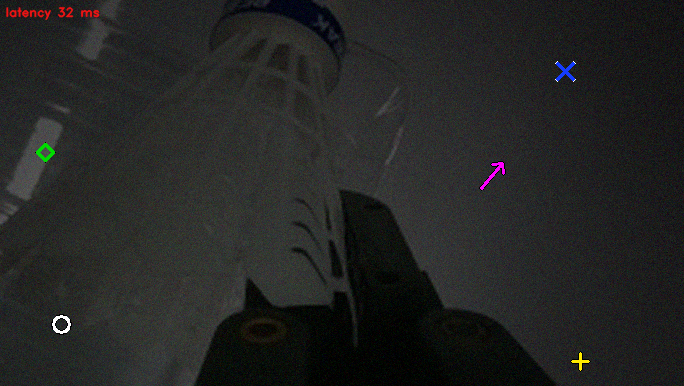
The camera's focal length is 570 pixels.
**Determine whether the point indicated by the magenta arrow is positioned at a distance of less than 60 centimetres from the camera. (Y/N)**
Y

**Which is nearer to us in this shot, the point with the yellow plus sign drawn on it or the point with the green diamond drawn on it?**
the point with the green diamond drawn on it

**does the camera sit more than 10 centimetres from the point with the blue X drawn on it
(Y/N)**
Y

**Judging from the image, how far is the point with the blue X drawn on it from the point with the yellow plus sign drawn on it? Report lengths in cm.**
approximately 12.0 centimetres

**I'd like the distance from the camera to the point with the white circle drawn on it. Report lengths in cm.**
approximately 19.7 centimetres

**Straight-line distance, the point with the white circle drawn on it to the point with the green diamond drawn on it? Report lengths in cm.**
approximately 6.5 centimetres

